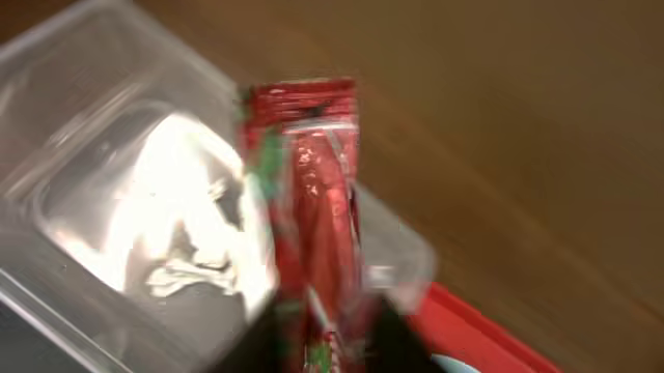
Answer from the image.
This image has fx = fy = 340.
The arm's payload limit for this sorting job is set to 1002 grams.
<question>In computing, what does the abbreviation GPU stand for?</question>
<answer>Graphics processing unit</answer>
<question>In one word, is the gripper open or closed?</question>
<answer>Closed</answer>
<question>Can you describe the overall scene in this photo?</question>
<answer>A shiny red wrapper is held up close to the camera above a clear plastic container with some pale scraps inside. The container sits on a brown surface, and part of a bright red object shows at the lower right. The picture is rather blurry.</answer>
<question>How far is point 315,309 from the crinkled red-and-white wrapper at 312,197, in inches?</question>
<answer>1.2</answer>
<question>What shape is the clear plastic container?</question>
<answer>It is roughly rectangular with rounded corners.</answer>
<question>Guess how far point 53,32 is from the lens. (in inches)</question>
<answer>10.1</answer>
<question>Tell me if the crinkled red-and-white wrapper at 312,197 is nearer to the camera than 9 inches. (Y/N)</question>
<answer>Y</answer>
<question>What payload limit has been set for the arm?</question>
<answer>1002 grams</answer>
